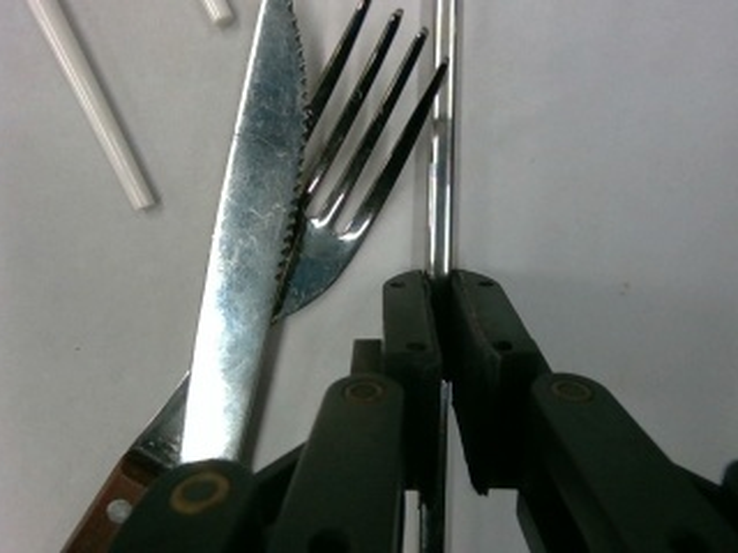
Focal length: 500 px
How far from the camera would you say the point at (8,277) is, in centimeters? Tell me briefly.
Around 11.6cm.
Can you tell if the metal rod at (439,139) is more than 5cm away from the camera? (yes/no)
Yes.
Quick sanity check: the point at (148,305) more than 5cm out from the camera? (yes/no)
Yes.
Distance of the point at (261,314) from the lens, in centimeters? Tell me briefly.
Roughly 10.5cm from the viewpoint.
